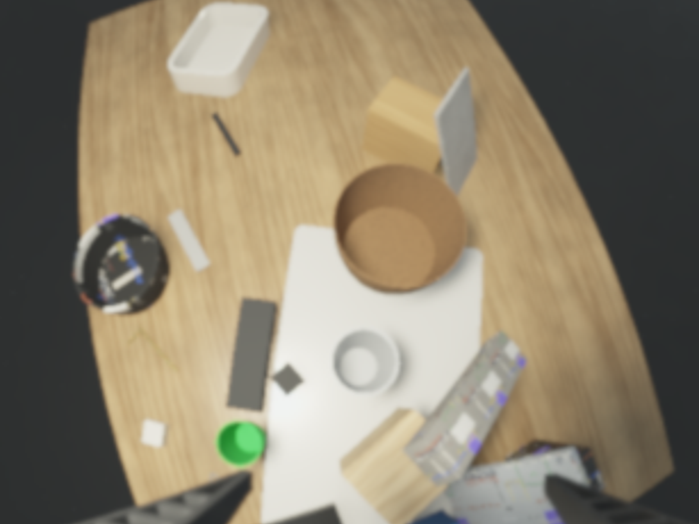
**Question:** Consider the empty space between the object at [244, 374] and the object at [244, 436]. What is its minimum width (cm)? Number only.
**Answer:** 1

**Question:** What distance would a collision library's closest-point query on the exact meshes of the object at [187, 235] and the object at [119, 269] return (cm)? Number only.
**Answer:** 2

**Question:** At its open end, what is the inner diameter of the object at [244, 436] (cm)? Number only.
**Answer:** 4

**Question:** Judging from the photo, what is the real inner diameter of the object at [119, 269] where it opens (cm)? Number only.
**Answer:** 11

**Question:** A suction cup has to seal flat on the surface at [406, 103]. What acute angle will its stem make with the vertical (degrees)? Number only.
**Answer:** 0

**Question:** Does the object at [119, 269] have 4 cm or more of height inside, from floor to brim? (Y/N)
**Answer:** Y.

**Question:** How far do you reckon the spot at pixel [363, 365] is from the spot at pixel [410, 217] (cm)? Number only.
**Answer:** 19

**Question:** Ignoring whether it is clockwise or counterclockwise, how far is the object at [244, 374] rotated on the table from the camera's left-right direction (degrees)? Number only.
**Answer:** 83

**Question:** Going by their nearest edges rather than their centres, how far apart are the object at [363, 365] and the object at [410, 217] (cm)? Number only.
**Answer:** 4

